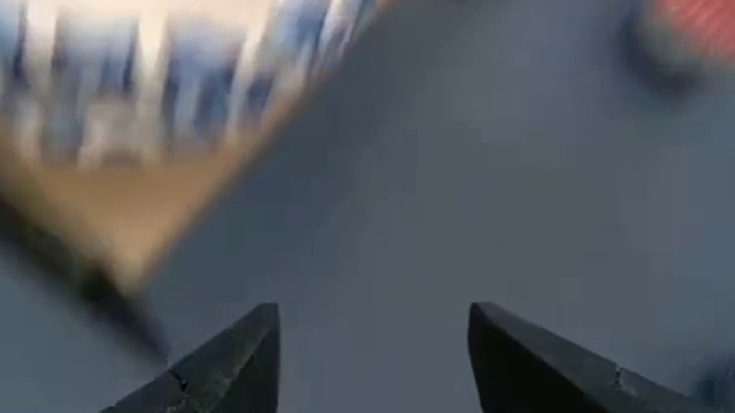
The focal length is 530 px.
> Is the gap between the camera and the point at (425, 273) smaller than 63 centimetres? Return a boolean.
True
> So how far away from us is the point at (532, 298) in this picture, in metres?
That's 0.401 metres.
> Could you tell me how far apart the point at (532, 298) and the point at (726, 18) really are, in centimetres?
I get 31.2 centimetres.
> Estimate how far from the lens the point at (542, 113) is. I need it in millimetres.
That's 462 millimetres.
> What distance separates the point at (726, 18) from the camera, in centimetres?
Close to 49.0 centimetres.
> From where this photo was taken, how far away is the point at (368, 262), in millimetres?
402 millimetres, roughly.
